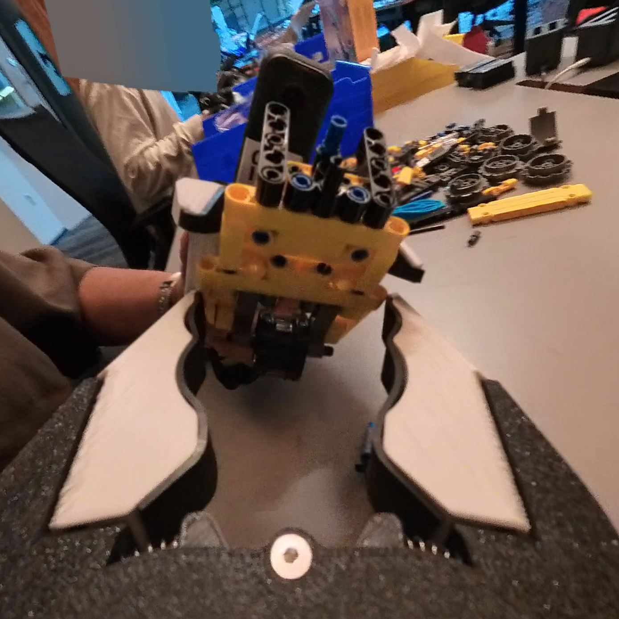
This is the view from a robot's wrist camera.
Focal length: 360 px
Q1. Is the distance from the camera to the point at 397,332 smaller than the distance from the camera to the point at 271,357?
A1. yes

Q2. Are the camera and the point at 504,146 separated by more than 55cm?
A2. no

Q3. Tell me the distance from the camera to the point at 236,452.
A3. In this image, the depth of the point at 236,452 is roughly 22.7cm.

Q4. Can you tell how far the point at 379,159 is from the camera?
A4. The image puts the point at 379,159 at a depth of 11.2cm.

